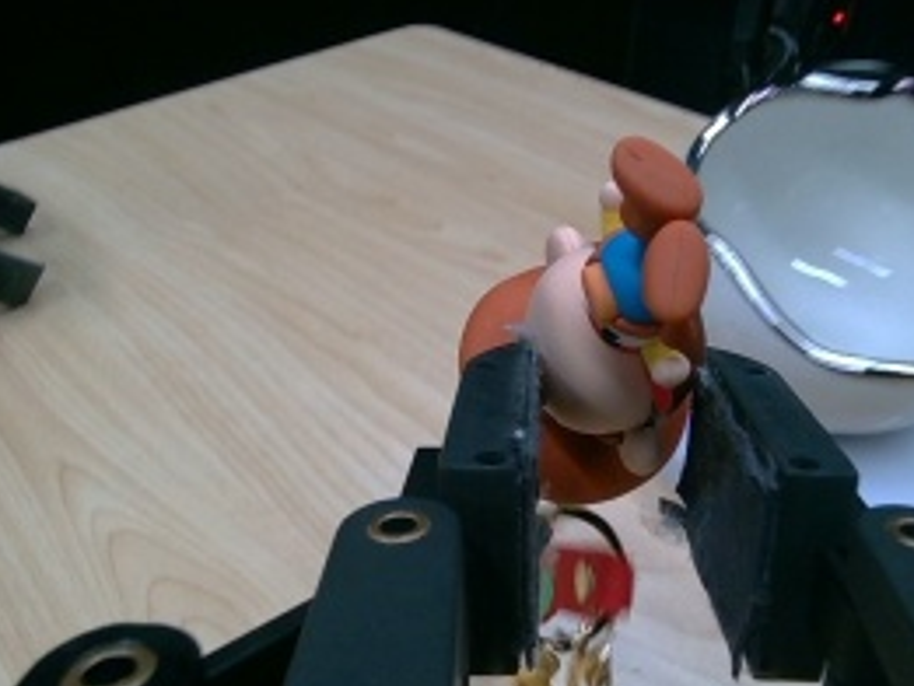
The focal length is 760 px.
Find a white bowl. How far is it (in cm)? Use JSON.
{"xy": [870, 218], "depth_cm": 31.3}
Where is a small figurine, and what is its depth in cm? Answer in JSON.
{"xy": [600, 306], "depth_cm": 9.4}
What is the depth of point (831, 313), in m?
0.309
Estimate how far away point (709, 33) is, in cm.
149.3
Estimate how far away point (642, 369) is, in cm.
10.0
